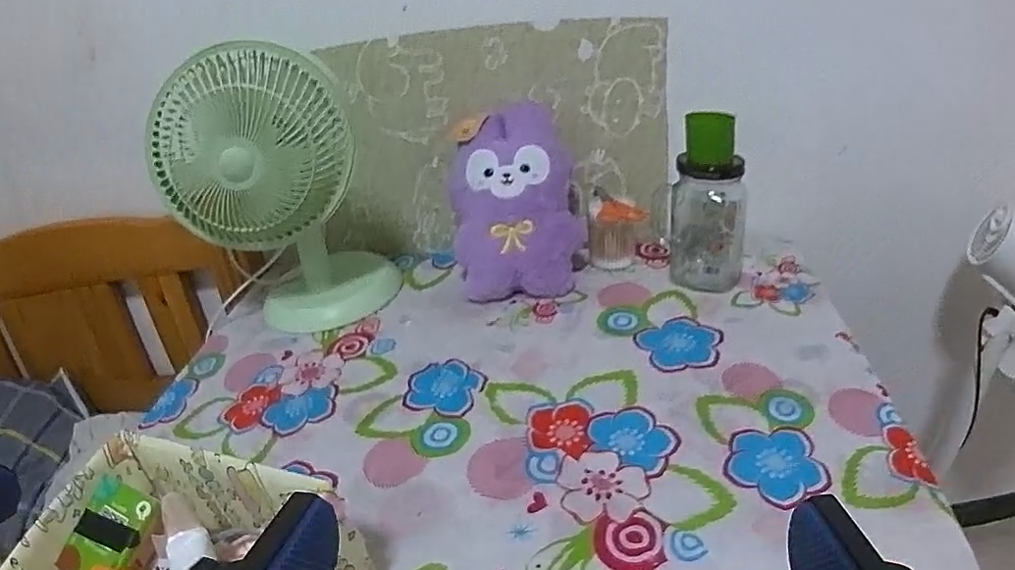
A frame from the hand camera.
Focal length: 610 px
Of the purple plush toy and the green desk fan, how many sit further left in the photo than the green desk fan: one or none?
[a] none
[b] one
[a] none
To blur out the green desk fan for privacy, which half of the image can stay sharp, right or left?
[a] right
[b] left
[a] right
Starting a slow upward pan at the bottom of the picture, which would a viewer see before the other: the purple plush toy or the green desk fan?
[a] the purple plush toy
[b] the green desk fan
[a] the purple plush toy
If you slide a card upward over the picture from the bottom, which of the purple plush toy or the green desk fan disappears later?
[a] the purple plush toy
[b] the green desk fan
[b] the green desk fan
Suppose the photo fades out column by column, beginning on the right. Is the pale yellow cartoon-print fabric box at pixel column 231, row 492 gone before the middle of the picture?
[a] no
[b] yes
[a] no
